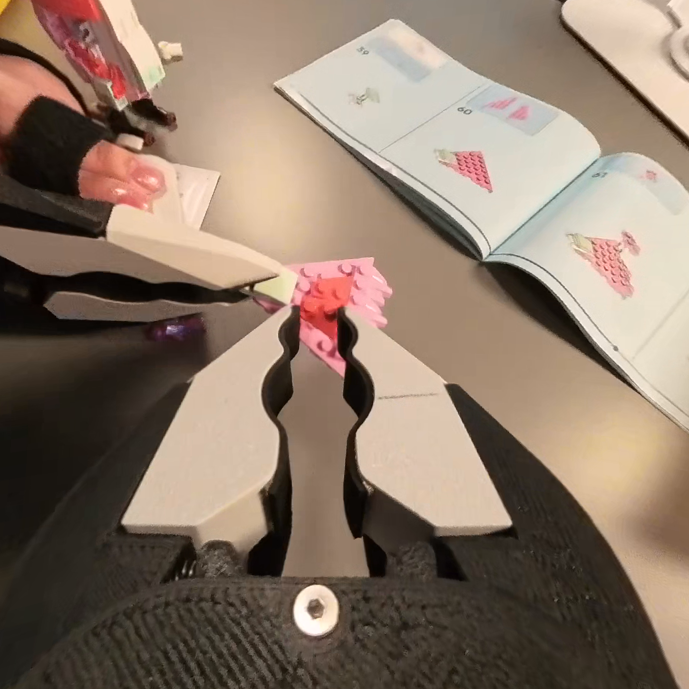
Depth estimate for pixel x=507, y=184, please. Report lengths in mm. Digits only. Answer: 245
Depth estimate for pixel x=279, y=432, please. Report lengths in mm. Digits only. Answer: 81
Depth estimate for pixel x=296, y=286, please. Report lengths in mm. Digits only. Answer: 166
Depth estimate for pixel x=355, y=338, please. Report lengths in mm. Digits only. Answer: 115
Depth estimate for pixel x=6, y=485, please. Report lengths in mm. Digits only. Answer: 166
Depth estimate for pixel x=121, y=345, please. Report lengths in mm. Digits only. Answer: 195
